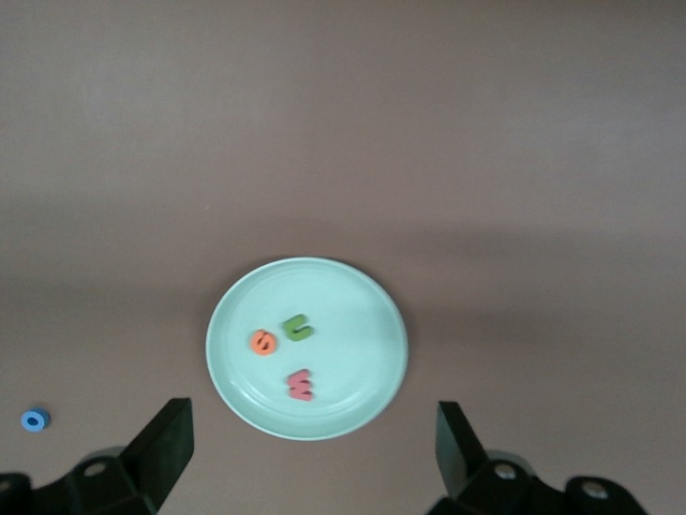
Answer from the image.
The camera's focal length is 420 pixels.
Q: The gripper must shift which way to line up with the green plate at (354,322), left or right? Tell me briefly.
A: Right, I think.
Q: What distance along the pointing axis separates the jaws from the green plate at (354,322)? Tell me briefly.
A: 10.4 inches more.
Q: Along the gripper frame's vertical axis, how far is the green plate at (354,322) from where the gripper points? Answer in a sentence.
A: It's 1.4 inches down in the gripper's frame.
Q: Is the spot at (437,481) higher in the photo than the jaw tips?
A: No.
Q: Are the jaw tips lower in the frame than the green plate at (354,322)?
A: Yes.
